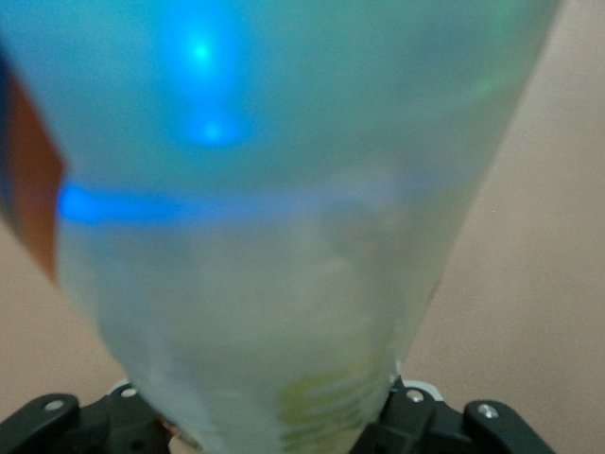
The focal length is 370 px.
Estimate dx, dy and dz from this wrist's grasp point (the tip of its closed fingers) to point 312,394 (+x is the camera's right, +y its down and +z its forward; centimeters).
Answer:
(1.3, -0.9, -4.5)

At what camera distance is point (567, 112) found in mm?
400

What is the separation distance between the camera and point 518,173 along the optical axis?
1.068 feet

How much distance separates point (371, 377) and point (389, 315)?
0.281 ft

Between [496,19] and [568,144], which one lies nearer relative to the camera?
[496,19]

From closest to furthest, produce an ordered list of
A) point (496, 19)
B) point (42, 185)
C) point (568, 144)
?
point (42, 185), point (496, 19), point (568, 144)

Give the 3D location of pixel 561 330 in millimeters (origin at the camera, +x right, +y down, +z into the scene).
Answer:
(157, 61, 222)

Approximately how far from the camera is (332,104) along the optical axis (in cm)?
18.0

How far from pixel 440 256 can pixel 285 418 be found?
0.597ft

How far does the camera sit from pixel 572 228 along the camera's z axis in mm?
280

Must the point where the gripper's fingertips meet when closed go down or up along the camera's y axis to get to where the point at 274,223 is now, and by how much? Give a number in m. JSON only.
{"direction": "up", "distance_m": 0.066}

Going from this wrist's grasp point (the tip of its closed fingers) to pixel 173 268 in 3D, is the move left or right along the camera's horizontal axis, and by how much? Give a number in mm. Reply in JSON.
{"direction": "left", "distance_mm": 53}

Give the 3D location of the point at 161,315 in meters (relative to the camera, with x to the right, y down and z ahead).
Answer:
(-0.068, 0.040, 0.171)

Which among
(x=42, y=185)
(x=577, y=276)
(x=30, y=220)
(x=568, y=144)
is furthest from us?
(x=568, y=144)

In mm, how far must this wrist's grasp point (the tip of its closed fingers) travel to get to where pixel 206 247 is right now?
67

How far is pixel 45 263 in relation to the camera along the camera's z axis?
0.251 metres

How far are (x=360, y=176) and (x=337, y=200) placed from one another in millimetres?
20

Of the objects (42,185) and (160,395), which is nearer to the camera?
(160,395)

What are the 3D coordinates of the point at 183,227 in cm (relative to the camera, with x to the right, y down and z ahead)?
(-5.9, -0.2, 17.7)

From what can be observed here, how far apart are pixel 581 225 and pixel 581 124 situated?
0.165 metres

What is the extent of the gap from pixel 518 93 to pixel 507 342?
324mm

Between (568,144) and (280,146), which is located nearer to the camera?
(280,146)

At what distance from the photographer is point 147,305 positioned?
174 mm

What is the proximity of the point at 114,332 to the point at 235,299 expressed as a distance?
0.225 ft

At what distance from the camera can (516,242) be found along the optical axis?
0.887ft

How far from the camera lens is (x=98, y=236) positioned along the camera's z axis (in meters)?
0.180

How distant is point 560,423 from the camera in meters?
0.187
